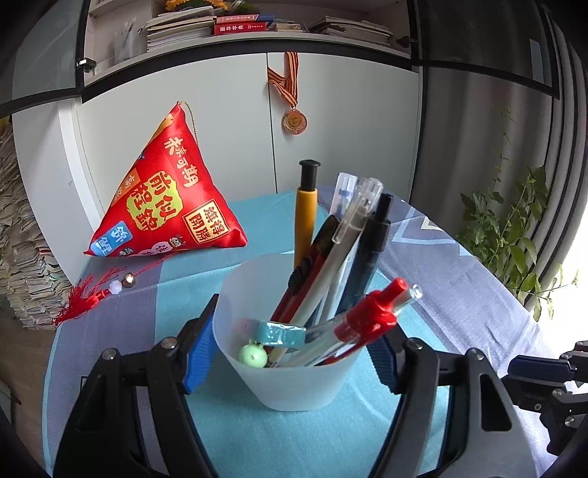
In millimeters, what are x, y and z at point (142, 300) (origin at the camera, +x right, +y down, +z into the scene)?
(-174, 69, 206)

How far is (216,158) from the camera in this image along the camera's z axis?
51.5 cm

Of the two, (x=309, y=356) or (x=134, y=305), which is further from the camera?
(x=134, y=305)

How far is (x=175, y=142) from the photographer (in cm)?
21.8

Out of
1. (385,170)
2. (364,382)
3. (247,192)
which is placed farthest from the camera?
(385,170)

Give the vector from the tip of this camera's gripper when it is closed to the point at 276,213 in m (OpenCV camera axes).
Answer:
(-0.030, -0.077, 0.220)

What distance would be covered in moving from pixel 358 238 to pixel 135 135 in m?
0.58

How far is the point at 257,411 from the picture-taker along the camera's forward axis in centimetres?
12.6

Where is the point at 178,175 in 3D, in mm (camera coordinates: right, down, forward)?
(-130, -71, 218)

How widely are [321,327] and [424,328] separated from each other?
5.77 inches

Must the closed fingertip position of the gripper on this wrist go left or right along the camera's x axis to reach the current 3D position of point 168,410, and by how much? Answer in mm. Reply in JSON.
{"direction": "left", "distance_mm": 34}

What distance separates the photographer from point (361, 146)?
2.052 ft

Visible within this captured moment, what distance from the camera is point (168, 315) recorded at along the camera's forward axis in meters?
0.19

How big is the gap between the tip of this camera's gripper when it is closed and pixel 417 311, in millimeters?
139

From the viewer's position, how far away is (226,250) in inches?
10.99

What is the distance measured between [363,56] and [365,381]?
745mm

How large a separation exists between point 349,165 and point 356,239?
2.055 ft

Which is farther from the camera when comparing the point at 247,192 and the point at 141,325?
the point at 247,192

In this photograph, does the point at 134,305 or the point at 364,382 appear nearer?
the point at 364,382

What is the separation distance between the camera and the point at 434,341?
160 millimetres

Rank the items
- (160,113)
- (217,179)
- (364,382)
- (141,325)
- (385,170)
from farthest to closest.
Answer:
(385,170)
(217,179)
(160,113)
(141,325)
(364,382)

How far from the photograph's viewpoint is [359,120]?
0.57 meters

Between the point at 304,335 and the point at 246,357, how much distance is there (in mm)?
27

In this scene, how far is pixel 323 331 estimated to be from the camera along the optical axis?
8.4cm

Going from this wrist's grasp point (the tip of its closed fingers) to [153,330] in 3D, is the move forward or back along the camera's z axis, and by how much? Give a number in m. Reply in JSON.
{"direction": "forward", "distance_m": 0.047}

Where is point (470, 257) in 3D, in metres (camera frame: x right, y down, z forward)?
(0.240, 0.024, 0.241)
